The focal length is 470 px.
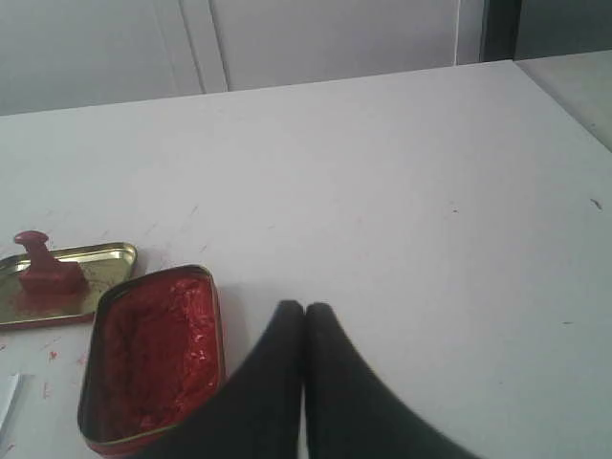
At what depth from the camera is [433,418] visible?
0.883ft

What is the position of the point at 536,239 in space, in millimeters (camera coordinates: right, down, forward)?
(179, 24, 367)

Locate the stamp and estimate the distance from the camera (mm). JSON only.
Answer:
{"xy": [47, 272], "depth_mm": 399}

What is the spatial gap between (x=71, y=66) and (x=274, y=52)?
34.4cm

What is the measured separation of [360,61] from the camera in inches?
31.23

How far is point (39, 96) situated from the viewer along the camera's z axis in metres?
0.83

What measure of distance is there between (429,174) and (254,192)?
17.5 centimetres

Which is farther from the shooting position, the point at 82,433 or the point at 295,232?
the point at 295,232

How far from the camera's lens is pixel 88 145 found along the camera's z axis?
0.63 meters

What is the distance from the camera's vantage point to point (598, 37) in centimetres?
77.0

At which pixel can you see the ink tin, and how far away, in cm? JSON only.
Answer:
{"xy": [152, 354], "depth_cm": 32.2}

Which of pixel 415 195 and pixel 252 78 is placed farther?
pixel 252 78

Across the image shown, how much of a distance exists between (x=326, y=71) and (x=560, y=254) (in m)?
0.55

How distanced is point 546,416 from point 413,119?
1.218ft

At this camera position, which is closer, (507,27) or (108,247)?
(108,247)

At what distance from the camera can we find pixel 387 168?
18.90 inches

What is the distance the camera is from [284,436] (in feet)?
0.23

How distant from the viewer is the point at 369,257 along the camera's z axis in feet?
1.24

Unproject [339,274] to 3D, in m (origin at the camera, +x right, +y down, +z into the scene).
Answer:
(0.027, 0.052, 0.369)
